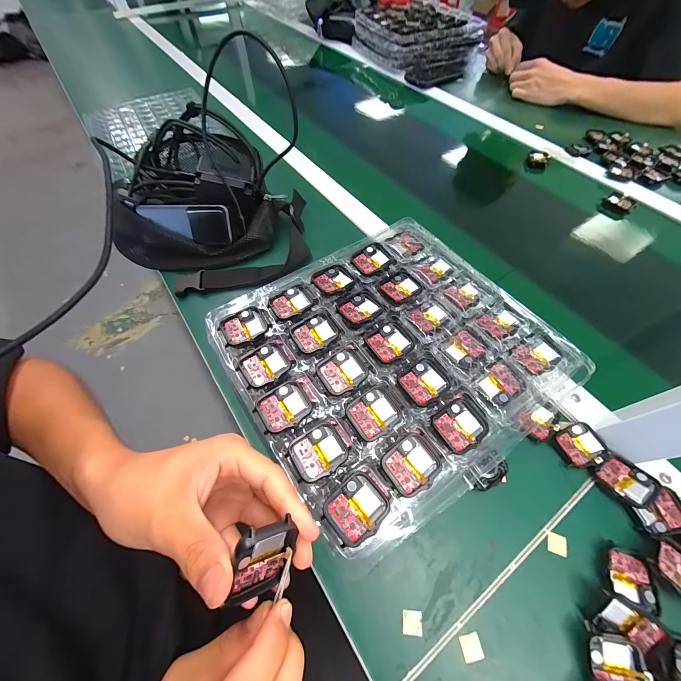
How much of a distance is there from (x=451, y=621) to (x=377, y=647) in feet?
0.21

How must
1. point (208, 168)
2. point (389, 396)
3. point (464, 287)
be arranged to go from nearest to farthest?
point (389, 396), point (464, 287), point (208, 168)

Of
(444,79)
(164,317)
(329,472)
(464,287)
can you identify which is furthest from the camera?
(164,317)

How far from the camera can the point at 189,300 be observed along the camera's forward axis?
16.24 inches

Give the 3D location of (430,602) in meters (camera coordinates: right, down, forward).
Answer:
(0.076, 0.219, 0.247)

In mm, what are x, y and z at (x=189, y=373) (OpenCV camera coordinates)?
(-611, 135, 1197)

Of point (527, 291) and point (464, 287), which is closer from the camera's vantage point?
point (464, 287)

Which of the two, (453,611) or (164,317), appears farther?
(164,317)

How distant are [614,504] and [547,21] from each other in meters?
1.17

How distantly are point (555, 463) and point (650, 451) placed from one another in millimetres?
75

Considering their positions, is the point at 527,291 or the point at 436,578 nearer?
the point at 436,578

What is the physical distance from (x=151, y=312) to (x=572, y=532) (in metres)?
1.47

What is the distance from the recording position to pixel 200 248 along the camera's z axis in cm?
42.8

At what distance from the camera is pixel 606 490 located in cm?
28.4

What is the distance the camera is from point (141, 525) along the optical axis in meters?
0.17

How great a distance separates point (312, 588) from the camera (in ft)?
1.07

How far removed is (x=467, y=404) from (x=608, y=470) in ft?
0.55

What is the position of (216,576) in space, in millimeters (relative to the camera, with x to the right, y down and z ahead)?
(-62, 117, 147)

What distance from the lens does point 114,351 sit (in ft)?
3.86

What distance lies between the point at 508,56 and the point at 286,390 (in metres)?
1.05

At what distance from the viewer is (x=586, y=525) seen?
273 millimetres

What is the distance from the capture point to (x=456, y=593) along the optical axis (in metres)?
0.25

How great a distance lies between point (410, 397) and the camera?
26.5cm
